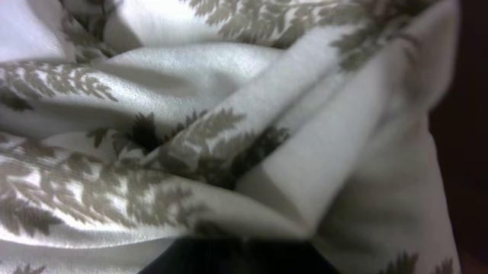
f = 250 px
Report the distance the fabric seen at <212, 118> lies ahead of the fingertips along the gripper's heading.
1.1 cm
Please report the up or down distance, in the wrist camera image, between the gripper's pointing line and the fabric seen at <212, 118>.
Up by 4.0 cm
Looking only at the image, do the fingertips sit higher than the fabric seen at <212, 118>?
No
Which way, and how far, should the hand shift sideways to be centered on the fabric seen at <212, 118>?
Left by 1.0 cm
